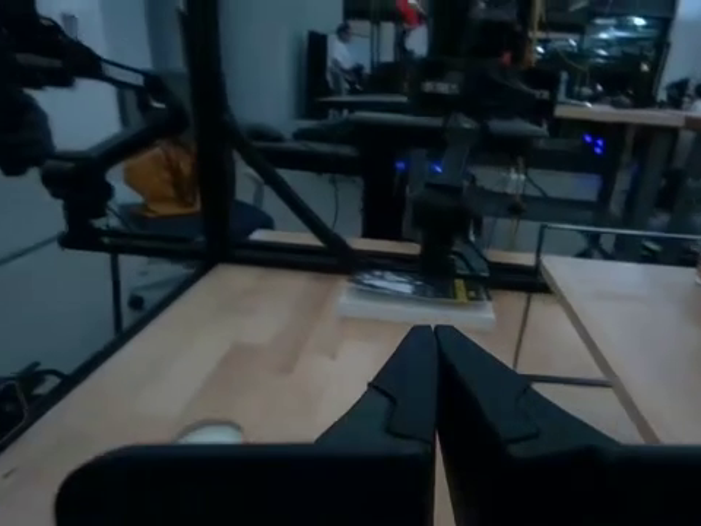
Q1. Camera distance of the surface at 257,335?
A1. About 607 mm from the camera.

Q2. The surface at 605,297 is how far from the camera?
A2. It's about 391 mm away.

Q3. Q: distance between the surface at 257,335 and the surface at 463,203?
A3. Estimated: 349 mm.

Q4. Say the depth of the surface at 218,208.
A4. About 798 mm.

